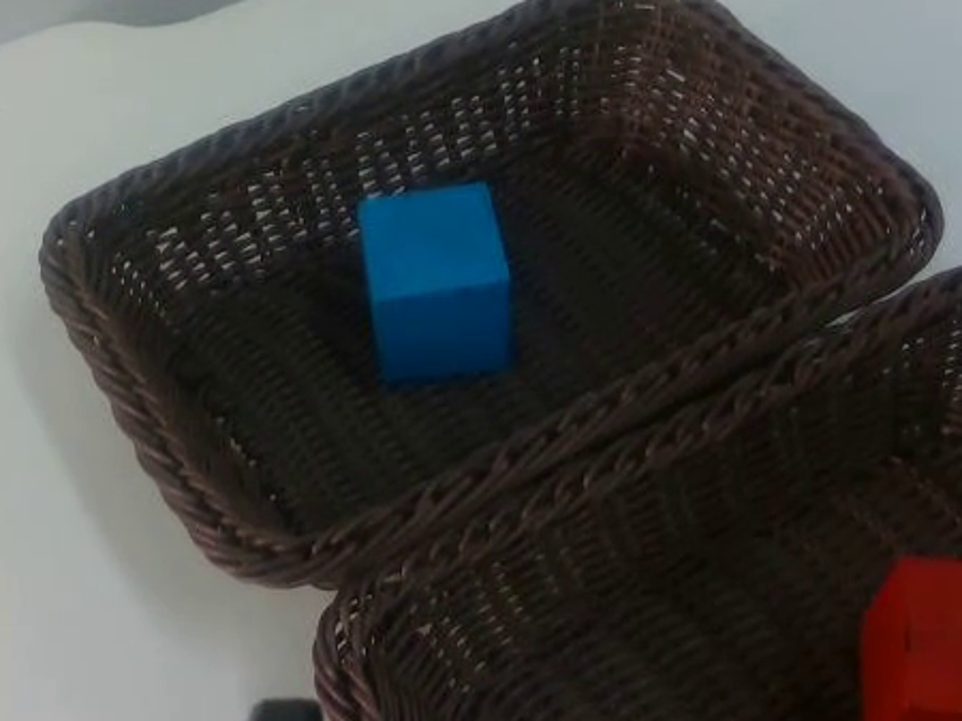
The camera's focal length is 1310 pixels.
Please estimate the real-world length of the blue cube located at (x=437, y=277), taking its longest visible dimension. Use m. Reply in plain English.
From one end to the other, the blue cube located at (x=437, y=277) is roughly 0.069m.
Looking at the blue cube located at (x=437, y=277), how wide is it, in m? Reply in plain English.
The width of the blue cube located at (x=437, y=277) is 0.049m.
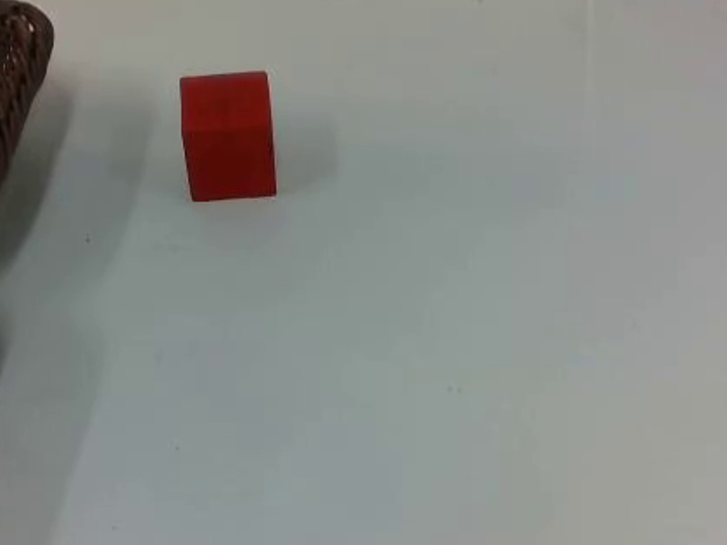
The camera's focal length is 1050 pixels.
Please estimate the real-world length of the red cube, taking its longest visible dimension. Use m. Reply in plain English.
From one end to the other, the red cube is roughly 0.066m.
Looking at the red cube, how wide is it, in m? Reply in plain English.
The width of the red cube is 0.046m.
